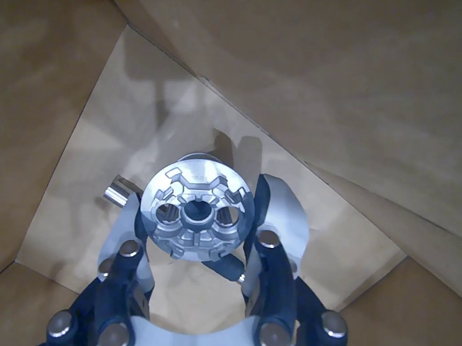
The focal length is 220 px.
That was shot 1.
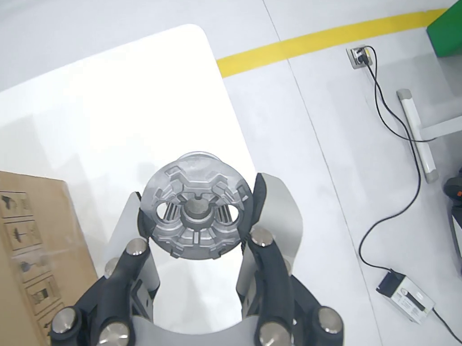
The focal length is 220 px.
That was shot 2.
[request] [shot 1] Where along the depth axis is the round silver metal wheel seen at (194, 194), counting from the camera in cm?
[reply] 10.3
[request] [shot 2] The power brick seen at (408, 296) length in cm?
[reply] 25.0
